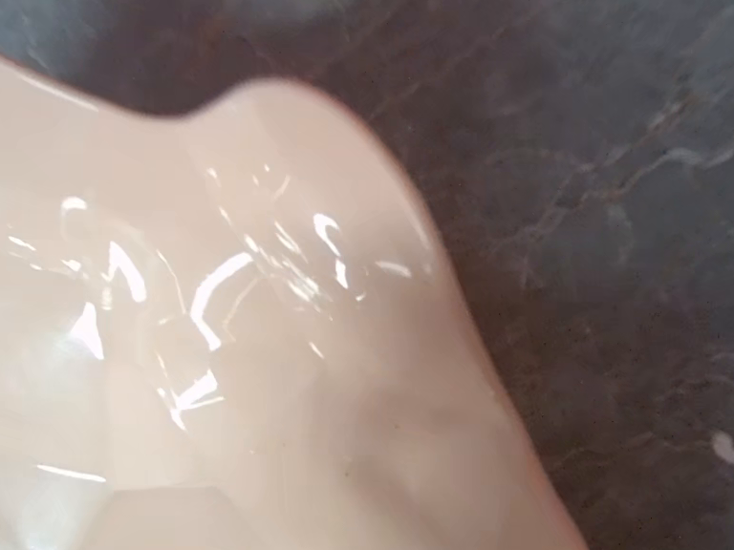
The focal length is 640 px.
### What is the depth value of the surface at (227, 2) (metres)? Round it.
Maybe 0.18 m.

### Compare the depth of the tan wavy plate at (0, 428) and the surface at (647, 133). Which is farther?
Probably the tan wavy plate at (0, 428).

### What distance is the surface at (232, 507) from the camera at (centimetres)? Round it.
It's 16 cm away.

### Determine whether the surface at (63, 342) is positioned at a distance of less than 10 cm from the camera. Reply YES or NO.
NO

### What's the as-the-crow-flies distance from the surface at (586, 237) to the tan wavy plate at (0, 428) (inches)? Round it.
Somewhere around 6 in.

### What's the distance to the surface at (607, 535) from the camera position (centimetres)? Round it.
Its depth is about 13 cm.

